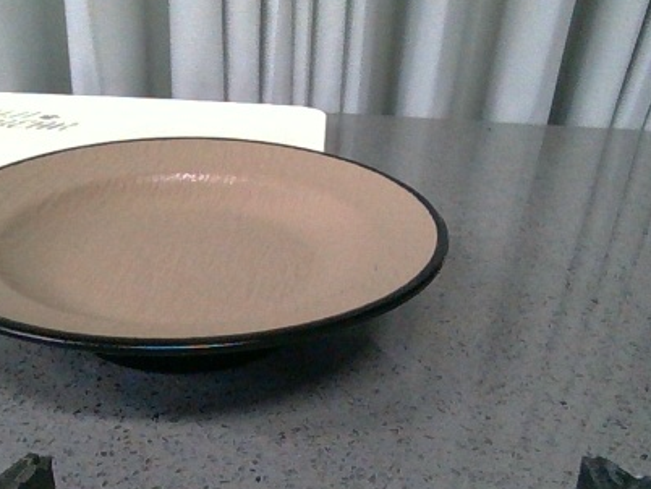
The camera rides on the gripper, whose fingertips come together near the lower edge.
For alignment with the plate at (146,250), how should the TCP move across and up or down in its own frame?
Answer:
You'd move 0.059 m to the left and 0.053 m down.
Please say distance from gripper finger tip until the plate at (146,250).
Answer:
Something like 0.229 m.
